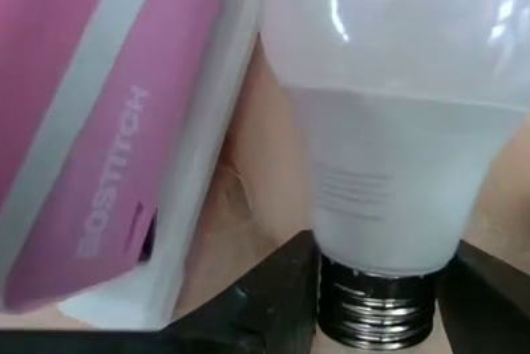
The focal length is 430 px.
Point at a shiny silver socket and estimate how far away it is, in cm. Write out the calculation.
Pixel: (376, 308)
Opposite edges: (319, 298), (431, 317)
Size in the image = √((431 - 319)² + (317 - 298)²) = 114 px
Real size ≈ 2.4 cm
Distance = focal length · real size / size in the image = 430 · 2.4 / 114 = 9.1 cm
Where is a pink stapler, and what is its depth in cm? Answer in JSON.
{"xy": [69, 35], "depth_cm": 5.7}
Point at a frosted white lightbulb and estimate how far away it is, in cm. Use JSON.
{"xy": [420, 24], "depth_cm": 6.6}
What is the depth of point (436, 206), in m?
0.080
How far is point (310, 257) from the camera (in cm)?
9.1
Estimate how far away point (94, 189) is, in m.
0.071
